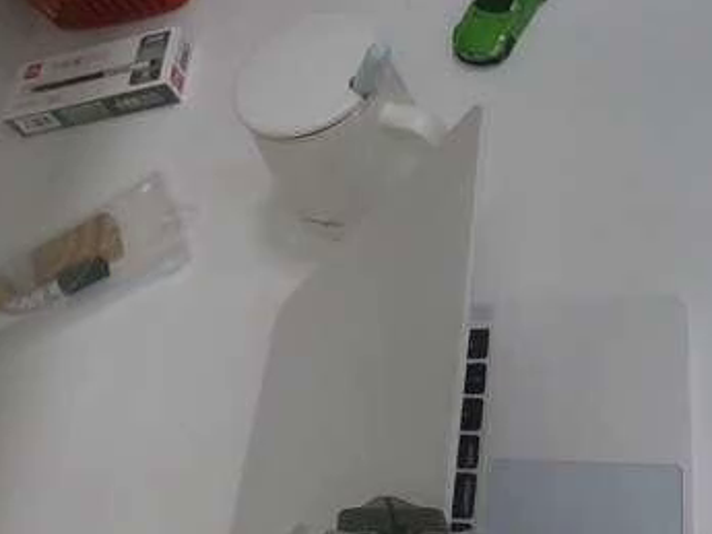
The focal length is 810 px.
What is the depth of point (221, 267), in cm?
50.4
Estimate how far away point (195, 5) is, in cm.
63.7
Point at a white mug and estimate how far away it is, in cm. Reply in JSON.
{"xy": [325, 102], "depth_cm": 39.9}
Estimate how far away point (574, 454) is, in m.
0.363
